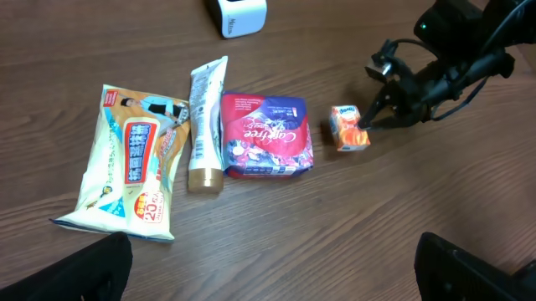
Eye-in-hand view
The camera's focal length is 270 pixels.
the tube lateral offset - 8.3 centimeters left.
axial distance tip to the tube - 23.8 centimeters.
